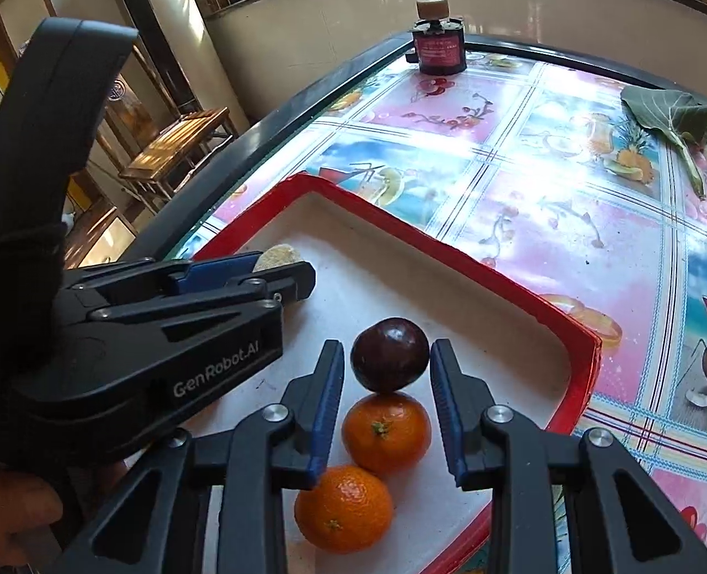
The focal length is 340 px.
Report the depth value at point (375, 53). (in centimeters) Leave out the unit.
36
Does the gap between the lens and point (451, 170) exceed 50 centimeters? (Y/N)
N
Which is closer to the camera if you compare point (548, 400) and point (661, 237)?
point (548, 400)
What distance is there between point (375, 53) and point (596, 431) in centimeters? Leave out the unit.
45
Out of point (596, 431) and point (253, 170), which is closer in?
point (596, 431)
